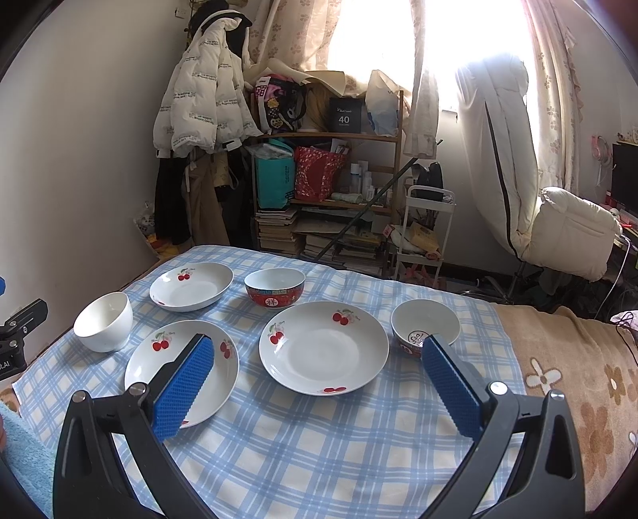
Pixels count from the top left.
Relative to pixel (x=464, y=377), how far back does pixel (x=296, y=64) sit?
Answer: 975 millimetres
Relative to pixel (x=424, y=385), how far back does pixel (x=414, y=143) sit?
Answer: 538 millimetres
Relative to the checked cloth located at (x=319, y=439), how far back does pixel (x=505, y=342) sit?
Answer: 108 millimetres
